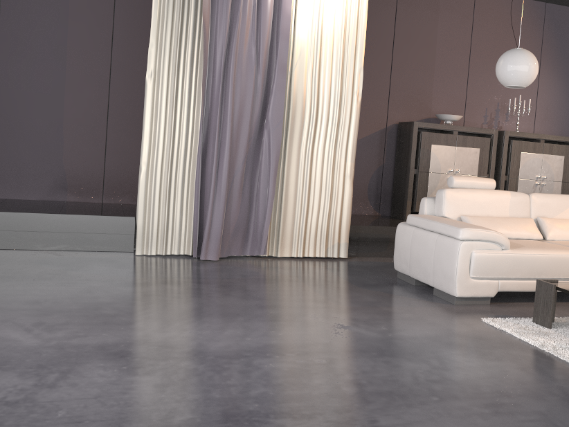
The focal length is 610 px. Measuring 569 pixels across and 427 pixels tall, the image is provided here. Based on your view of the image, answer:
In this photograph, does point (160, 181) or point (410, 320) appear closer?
point (410, 320)

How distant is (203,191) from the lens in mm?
5078

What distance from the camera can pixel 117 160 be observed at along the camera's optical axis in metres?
6.08

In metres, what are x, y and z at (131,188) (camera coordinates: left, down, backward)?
(1.53, -0.25, -6.15)

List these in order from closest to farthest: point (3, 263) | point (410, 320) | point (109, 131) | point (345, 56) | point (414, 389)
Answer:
1. point (414, 389)
2. point (410, 320)
3. point (3, 263)
4. point (345, 56)
5. point (109, 131)

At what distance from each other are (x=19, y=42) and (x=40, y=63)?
253 mm

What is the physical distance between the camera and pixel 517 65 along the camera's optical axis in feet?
14.3

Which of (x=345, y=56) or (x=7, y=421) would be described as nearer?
(x=7, y=421)

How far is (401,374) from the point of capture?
275 centimetres

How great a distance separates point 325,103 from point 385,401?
343 centimetres

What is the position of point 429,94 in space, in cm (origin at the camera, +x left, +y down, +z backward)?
(-167, -137, -696)

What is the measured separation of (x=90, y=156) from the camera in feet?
19.7

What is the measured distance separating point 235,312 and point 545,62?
569cm

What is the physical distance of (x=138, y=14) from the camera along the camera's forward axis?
19.6 ft

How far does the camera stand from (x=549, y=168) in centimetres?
706

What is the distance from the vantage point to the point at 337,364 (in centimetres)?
282

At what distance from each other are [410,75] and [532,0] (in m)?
1.89

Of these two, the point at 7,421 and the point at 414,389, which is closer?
the point at 7,421

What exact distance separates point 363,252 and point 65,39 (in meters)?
3.48

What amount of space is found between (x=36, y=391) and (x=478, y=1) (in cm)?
648

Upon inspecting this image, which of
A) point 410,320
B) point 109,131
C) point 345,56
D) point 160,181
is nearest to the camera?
point 410,320

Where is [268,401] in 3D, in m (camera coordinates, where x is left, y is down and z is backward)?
(0.06, 0.71, -2.36)

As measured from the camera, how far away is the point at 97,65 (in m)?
5.92
